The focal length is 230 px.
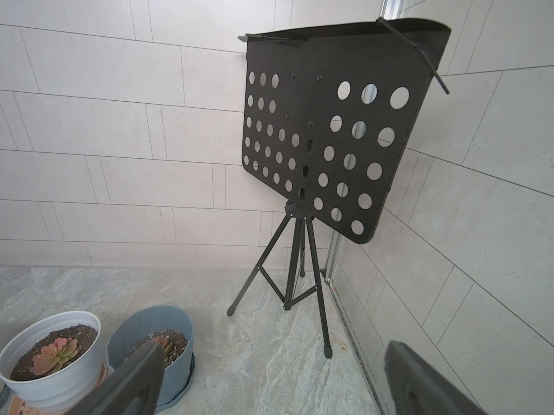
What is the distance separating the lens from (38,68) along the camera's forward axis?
538mm

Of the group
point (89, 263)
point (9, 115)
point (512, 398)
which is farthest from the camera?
point (89, 263)

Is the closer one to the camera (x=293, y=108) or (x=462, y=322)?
(x=462, y=322)

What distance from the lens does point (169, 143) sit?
626mm

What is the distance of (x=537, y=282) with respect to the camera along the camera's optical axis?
0.27 meters

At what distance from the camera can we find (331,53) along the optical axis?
36.5cm

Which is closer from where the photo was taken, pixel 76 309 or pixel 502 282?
pixel 502 282

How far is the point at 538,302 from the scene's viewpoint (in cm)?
26.5

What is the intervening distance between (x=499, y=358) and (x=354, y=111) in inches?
14.32

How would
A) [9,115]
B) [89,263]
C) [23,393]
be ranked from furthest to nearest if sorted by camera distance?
[89,263], [9,115], [23,393]

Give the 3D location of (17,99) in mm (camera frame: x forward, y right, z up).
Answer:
(553, -615, 239)

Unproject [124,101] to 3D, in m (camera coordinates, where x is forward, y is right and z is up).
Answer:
(0.580, -0.377, 0.242)

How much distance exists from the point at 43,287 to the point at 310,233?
737 millimetres

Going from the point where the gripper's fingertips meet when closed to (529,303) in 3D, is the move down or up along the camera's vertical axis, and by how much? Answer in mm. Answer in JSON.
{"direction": "down", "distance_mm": 50}

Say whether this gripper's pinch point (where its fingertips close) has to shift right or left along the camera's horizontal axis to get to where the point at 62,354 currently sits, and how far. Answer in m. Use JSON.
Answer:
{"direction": "left", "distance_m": 0.379}

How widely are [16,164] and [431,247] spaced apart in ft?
3.24

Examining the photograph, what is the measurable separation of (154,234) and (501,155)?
80.1cm

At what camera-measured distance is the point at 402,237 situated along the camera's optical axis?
1.604ft

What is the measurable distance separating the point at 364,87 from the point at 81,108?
65.1 cm

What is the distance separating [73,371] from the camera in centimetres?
35.5

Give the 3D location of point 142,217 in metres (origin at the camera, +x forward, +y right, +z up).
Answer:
(0.691, -0.406, -0.030)

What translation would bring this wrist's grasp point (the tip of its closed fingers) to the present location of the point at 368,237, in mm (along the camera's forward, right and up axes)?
(263, 141, 12)

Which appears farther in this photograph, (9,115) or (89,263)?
(89,263)

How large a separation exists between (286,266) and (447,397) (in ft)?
2.48

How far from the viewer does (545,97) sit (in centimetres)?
27.7

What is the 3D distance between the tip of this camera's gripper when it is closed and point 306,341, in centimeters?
53.2

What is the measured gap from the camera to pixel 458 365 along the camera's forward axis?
0.35m
